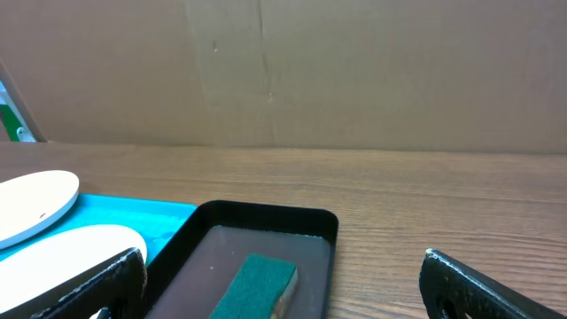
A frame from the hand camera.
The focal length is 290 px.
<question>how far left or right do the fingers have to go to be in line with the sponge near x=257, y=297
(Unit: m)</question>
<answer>left 0.023 m</answer>
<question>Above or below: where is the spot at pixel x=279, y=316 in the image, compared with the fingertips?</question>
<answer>below</answer>
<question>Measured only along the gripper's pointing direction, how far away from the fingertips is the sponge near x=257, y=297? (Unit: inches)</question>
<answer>4.6 in</answer>
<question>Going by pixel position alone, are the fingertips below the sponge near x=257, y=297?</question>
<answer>no</answer>
